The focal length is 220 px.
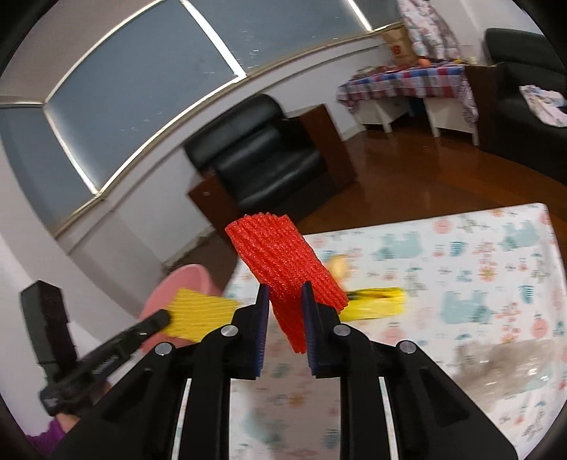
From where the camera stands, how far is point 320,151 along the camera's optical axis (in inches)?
44.68

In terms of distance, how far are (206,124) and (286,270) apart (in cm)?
171.2

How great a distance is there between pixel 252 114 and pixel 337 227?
3.391 feet

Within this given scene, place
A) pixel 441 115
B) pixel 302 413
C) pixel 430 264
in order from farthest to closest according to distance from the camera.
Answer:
pixel 441 115 > pixel 430 264 > pixel 302 413

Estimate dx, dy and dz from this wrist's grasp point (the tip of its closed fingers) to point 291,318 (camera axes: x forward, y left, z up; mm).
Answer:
(1, -3, -17)

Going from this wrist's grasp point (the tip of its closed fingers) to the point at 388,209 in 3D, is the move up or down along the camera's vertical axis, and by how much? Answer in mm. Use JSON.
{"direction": "up", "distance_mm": 159}

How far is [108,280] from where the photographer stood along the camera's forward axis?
3.528ft

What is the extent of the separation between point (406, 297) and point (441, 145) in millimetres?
1470

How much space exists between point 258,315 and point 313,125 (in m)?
1.16

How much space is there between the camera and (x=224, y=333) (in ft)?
0.25

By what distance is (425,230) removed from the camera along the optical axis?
0.23m

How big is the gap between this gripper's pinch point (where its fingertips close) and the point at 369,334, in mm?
127

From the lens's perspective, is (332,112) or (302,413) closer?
(302,413)

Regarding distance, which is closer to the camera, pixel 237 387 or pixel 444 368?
pixel 444 368

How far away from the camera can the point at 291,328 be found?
5.17 inches

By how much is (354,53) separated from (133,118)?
2111mm

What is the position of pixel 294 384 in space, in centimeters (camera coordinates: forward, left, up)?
(19.4, -1.1, -16.0)

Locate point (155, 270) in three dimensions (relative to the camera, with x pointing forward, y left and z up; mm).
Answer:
(1679, 1143, -326)

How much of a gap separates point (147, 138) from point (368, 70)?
6.694 feet

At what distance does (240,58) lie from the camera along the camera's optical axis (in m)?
1.32

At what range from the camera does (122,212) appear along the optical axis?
1.53 meters

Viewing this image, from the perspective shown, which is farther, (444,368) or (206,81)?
(206,81)

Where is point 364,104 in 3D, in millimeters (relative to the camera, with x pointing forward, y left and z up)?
(1631, -719, 1168)

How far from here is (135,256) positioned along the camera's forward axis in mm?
1505

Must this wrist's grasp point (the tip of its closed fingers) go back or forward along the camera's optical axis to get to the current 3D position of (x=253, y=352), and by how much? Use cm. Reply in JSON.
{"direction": "back", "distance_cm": 5.7}

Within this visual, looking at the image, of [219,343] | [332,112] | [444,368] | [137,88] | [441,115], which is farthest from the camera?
[332,112]

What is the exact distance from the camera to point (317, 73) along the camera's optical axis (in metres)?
1.56
